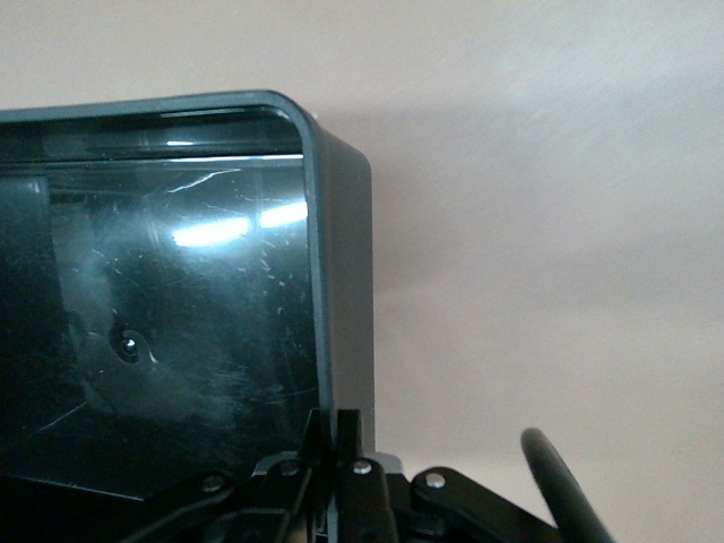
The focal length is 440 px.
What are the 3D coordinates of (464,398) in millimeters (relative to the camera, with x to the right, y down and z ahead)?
(74, 94, 327)

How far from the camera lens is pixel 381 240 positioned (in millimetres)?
300

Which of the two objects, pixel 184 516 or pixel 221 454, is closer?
pixel 184 516

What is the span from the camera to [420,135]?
0.914 feet

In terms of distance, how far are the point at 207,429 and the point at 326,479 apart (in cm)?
15.4

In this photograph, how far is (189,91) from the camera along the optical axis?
286mm

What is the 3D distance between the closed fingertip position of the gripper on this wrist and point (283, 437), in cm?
10.3

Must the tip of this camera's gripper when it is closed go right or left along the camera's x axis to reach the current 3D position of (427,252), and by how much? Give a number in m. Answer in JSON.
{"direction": "right", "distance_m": 0.053}

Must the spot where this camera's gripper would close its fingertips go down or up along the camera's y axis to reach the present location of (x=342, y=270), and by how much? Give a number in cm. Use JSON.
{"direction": "up", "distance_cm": 6.1}

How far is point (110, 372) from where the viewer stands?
26.6 centimetres

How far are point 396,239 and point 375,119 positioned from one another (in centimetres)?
7.9

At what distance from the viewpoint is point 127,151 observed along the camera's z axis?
8.23 inches

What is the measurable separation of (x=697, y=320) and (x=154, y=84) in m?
0.40

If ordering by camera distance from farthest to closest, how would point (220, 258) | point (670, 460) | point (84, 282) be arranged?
point (670, 460) → point (84, 282) → point (220, 258)

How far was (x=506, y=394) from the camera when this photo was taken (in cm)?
32.3

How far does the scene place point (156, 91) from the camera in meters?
0.29

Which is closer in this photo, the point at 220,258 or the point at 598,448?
the point at 220,258

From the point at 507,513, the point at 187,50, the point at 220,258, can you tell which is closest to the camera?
the point at 507,513

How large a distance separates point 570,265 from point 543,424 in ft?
0.41

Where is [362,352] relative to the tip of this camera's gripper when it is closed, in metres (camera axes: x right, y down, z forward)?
(0.010, -0.027, 0.017)

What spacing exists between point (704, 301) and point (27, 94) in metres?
0.48

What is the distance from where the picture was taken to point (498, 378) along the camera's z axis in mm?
320

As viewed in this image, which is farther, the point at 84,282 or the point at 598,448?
the point at 598,448

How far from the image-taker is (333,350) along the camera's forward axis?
0.13 metres

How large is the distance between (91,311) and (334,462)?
0.649 feet

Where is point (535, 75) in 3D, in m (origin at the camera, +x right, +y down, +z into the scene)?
(0.103, -0.119, 0.262)

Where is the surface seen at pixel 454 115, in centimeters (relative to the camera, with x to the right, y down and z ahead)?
(5.6, -9.8, 27.3)
